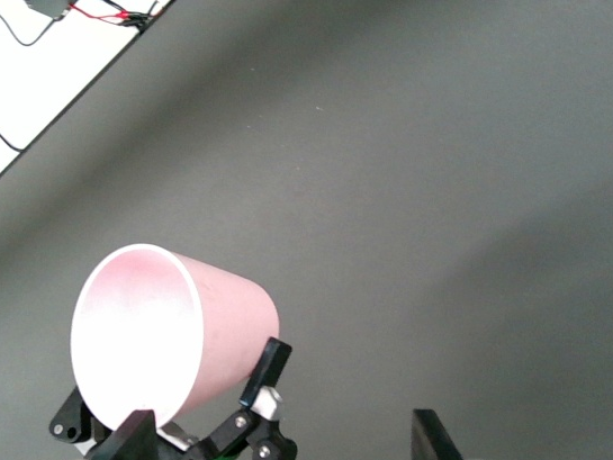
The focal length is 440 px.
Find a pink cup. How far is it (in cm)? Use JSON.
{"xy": [170, 328], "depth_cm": 22.3}
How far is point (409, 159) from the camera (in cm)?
54.6
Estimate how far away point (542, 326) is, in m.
0.531
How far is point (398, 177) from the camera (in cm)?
55.3
